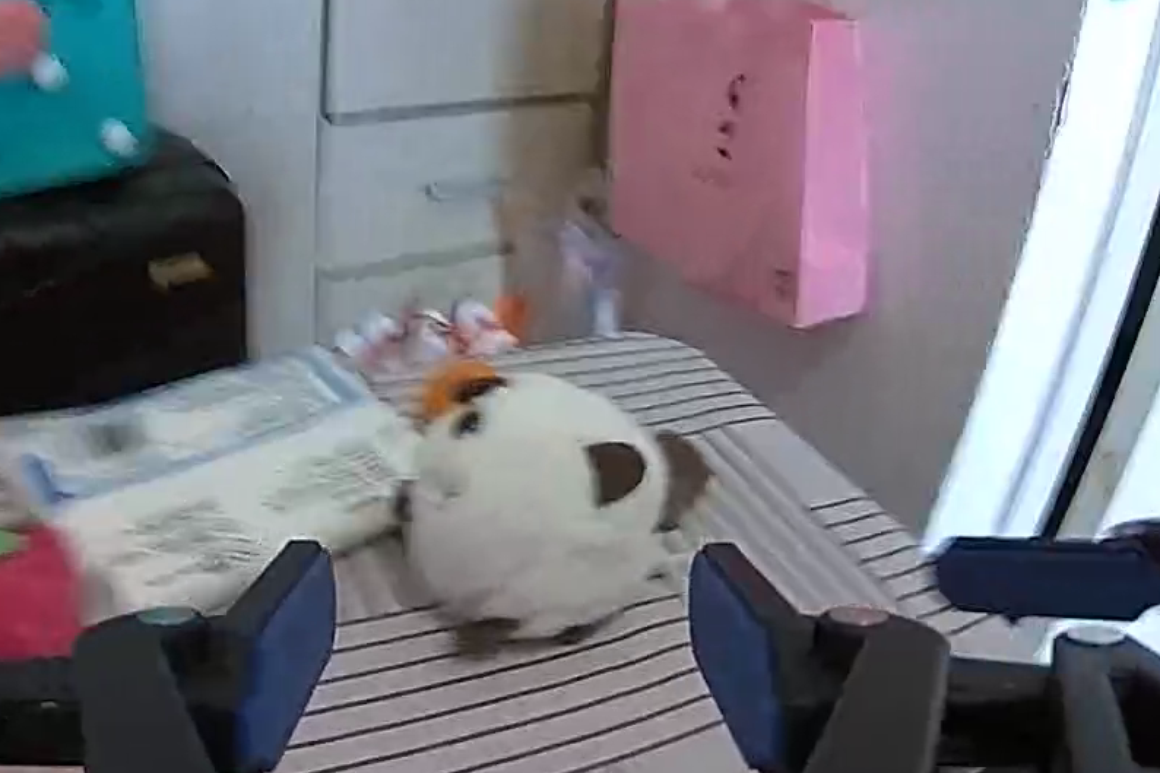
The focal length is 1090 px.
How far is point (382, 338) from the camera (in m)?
1.248
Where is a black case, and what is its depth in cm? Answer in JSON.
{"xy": [59, 290], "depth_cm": 82.4}
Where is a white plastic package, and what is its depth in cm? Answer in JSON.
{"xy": [234, 480], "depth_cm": 33.2}
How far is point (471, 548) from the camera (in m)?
0.285
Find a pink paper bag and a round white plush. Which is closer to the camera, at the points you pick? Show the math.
Pink paper bag: at (745, 165), depth ≈ 90.1 cm
Round white plush: at (548, 512), depth ≈ 28.3 cm
Comparison: 28.3 < 90.1
Closer: round white plush
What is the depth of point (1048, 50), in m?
0.672
